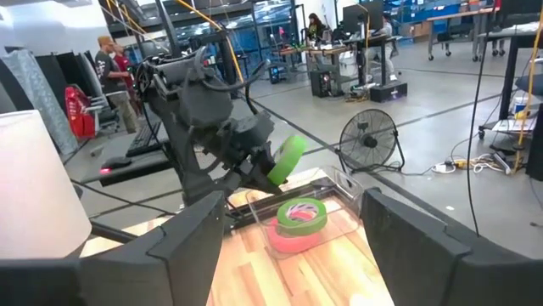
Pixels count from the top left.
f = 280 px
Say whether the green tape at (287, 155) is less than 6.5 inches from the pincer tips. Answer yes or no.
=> No.
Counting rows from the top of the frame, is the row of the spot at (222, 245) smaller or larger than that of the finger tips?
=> Larger.
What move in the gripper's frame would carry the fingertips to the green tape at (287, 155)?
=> Right by 0.7 inches / down by 4.1 inches / forward by 12.9 inches.
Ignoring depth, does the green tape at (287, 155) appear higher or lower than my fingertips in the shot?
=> Higher.
